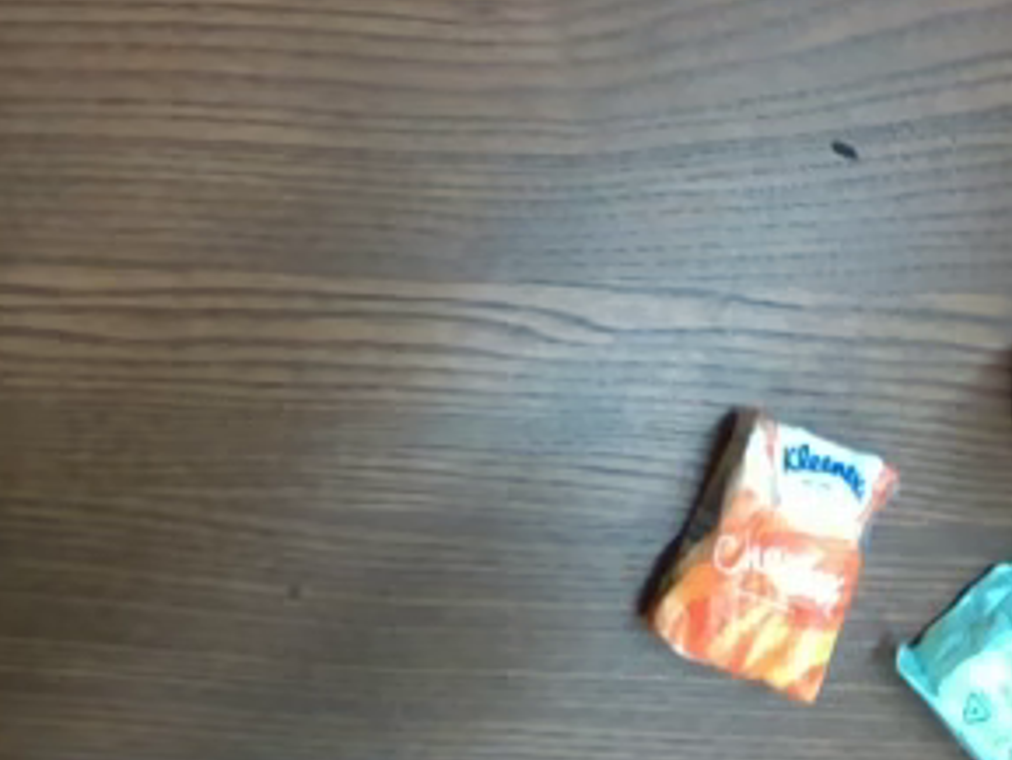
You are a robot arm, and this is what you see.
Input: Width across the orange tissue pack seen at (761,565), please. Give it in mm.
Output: 51 millimeters.
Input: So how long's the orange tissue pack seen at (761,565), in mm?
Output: 73 millimeters.
